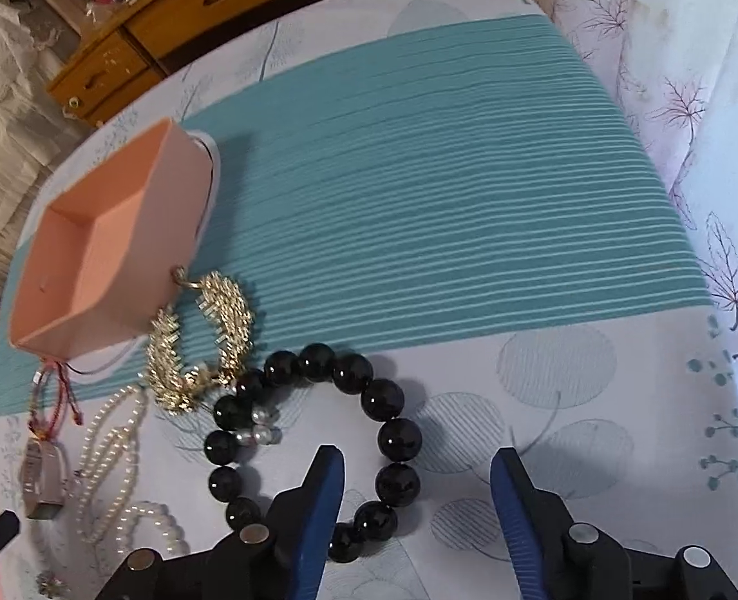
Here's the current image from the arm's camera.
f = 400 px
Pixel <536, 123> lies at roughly 16.3 centimeters from the camera.
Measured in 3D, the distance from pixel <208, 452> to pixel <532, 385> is 12.4 centimeters.
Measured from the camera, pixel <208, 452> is 13.8 centimeters away.
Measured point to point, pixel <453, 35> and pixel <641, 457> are 25.6 centimeters apart.
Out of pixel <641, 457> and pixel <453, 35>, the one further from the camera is pixel <453, 35>.
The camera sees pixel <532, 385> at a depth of 11.9 centimeters.
